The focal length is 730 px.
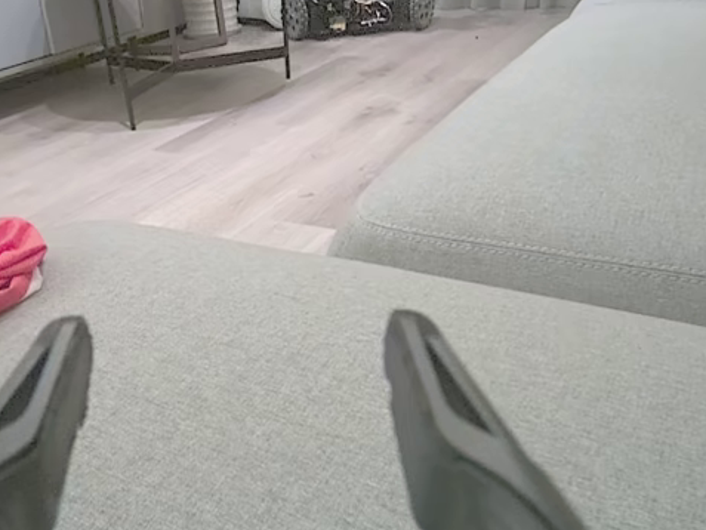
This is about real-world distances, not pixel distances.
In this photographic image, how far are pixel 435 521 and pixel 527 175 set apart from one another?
0.639 meters

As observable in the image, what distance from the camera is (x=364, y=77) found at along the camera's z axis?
2610mm

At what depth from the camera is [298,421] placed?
0.348m

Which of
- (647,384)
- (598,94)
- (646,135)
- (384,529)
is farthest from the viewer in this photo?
(598,94)

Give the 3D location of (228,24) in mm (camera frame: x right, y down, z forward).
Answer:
(-601, -1163, 3498)

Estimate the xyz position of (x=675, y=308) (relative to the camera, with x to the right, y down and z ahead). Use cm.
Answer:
(23.4, 3.3, 58.1)

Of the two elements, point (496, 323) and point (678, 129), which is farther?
point (678, 129)

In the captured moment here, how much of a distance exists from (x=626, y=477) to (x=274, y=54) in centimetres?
250.2

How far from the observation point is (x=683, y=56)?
1048mm

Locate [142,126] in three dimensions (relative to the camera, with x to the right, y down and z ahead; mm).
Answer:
(-649, -430, 2197)

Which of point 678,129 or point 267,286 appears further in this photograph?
point 678,129

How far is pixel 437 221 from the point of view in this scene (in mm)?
668

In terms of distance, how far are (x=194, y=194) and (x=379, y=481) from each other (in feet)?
4.707

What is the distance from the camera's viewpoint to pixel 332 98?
2.375 m

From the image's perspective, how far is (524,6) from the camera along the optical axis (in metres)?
3.686

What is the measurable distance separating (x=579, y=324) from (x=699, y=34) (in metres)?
0.897

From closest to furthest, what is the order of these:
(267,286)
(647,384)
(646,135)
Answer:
(647,384)
(267,286)
(646,135)

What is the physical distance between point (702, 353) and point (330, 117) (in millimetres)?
1850

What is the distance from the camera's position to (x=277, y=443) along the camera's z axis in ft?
1.097

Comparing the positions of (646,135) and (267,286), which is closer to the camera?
(267,286)

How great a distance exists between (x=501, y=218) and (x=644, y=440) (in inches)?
13.26

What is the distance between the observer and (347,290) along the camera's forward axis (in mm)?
483

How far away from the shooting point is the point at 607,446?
1.092ft
